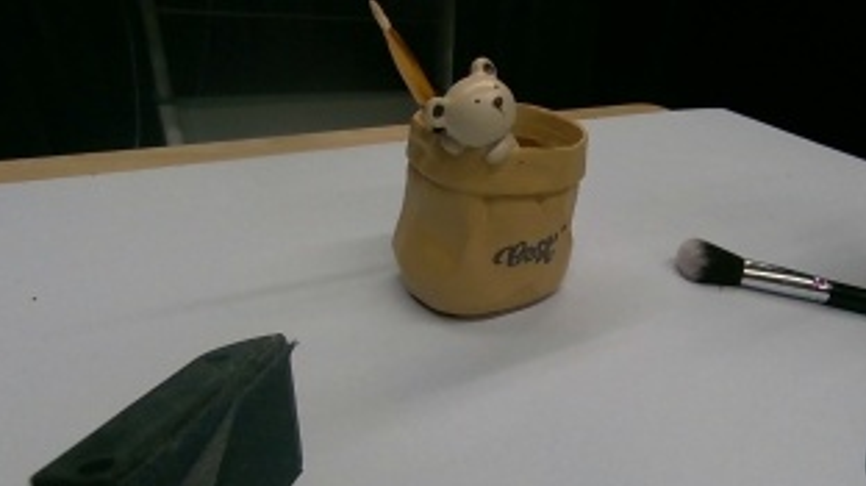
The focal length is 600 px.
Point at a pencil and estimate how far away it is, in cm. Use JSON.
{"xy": [401, 48], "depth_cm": 20.1}
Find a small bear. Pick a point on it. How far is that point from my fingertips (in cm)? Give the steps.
Where the fingertips would meet: at (574, 371), depth ≈ 11.4 cm
Small bear: at (473, 106), depth ≈ 21.4 cm
Ahead = object depth - fingertip depth = 21.4 - 11.4 = 10.0 cm
Right of the fingertips ≈ -2.7 cm
Down from the fingertips ≈ -8.7 cm
Straight-line distance = √(ahead² + right² + down²) = √(10.0² + (-2.7)² + (-8.7)²) = 13.5 cm
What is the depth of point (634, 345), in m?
0.270
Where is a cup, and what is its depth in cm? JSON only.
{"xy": [489, 206], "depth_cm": 24.1}
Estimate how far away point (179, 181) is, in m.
0.360
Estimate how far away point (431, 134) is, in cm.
23.5
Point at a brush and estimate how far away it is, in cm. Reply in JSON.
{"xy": [767, 279], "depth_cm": 31.8}
